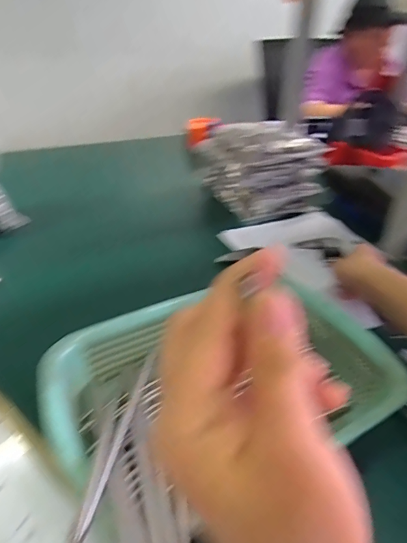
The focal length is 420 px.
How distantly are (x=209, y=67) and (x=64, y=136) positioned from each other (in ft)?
2.947

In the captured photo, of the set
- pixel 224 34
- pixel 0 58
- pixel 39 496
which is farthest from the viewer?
pixel 0 58

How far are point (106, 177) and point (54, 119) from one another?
1243 millimetres

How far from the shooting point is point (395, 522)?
0.440m

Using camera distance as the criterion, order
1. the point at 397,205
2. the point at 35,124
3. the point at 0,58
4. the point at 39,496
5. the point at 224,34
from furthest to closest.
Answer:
the point at 35,124 → the point at 0,58 → the point at 224,34 → the point at 397,205 → the point at 39,496

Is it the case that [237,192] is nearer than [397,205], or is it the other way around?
[397,205]

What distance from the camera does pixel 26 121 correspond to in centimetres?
206.2

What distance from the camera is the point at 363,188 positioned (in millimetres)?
721

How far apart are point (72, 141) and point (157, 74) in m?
0.618

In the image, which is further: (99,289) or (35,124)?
(35,124)

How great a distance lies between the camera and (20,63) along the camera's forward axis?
1887mm

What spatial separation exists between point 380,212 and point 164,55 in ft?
4.365

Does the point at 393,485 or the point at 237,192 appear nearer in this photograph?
the point at 393,485

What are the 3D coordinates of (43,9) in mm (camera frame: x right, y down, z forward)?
(-661, -1080, 1716)

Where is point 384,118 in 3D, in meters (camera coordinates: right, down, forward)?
(0.393, -0.331, 0.900)

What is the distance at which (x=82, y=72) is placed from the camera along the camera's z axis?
74.18 inches

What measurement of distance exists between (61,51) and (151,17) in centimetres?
48.4

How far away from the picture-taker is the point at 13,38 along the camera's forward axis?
1809 millimetres

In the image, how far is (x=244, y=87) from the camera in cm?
154.8

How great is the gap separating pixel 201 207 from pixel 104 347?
0.538m

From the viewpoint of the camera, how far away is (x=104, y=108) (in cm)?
197.6

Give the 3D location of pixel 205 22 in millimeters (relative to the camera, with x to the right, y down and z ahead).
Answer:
(6, -886, 1478)

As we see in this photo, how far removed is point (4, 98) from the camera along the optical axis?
198.1 cm
